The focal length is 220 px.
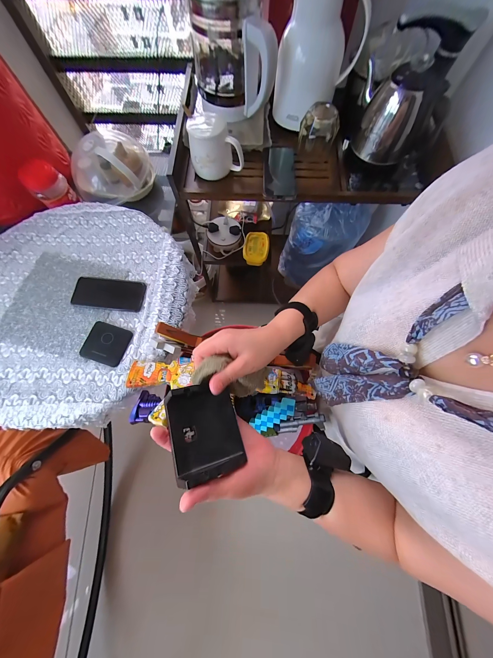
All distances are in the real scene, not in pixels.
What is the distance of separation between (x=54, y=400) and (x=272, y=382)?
45.6 centimetres

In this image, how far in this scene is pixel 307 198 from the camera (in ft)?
1.771

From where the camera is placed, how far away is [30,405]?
0.459 meters

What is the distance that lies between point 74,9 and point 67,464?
127.2 cm

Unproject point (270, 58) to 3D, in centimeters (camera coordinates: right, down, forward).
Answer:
(5.8, -64.3, 52.7)

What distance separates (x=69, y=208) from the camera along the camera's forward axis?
0.619m

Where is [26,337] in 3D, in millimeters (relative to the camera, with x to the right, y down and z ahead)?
(-514, 20, 517)

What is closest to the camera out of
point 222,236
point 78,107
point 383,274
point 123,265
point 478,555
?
point 478,555

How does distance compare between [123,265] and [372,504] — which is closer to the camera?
[372,504]

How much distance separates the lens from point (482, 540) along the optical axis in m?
0.160

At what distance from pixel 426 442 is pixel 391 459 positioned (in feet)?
0.132

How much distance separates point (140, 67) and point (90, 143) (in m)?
0.410

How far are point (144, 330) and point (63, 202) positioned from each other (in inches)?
20.26

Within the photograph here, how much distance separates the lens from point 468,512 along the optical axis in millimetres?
167

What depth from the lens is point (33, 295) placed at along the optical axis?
550 mm

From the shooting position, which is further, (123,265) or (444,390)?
(123,265)

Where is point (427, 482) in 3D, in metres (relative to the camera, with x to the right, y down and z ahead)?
(0.156, 0.132, 0.191)

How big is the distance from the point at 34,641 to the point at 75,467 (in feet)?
1.139

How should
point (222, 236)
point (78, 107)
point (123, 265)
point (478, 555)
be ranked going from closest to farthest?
point (478, 555) → point (123, 265) → point (222, 236) → point (78, 107)

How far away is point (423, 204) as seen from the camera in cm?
22.3

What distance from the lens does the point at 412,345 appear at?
205mm

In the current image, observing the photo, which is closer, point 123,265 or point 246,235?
point 123,265

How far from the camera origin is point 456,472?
0.577 feet
